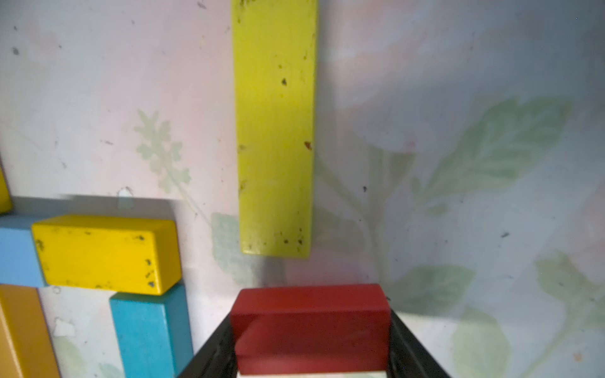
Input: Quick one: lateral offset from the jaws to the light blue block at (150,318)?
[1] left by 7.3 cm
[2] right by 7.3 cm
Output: 1
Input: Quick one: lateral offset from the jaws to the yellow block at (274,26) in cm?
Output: left by 1.0 cm
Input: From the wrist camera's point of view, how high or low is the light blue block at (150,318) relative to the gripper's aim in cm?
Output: down by 0.6 cm
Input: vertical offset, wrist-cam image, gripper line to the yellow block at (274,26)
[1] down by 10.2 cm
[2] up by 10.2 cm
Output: 2
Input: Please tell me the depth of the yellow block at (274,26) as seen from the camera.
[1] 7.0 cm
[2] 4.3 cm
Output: 1
